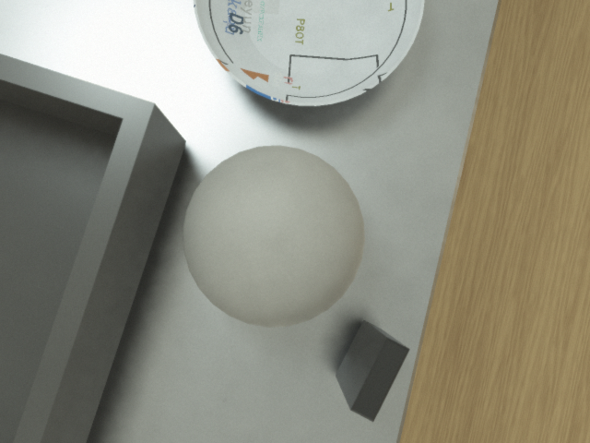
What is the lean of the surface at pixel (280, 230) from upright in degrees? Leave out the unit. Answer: 82
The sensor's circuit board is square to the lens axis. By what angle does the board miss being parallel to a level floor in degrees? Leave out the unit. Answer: 4
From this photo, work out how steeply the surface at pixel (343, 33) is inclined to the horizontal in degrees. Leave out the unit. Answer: 0
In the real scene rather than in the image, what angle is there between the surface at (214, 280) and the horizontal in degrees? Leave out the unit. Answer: 50
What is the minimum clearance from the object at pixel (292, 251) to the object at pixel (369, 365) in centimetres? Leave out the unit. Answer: 2
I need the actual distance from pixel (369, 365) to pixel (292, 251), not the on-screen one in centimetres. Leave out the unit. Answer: 5
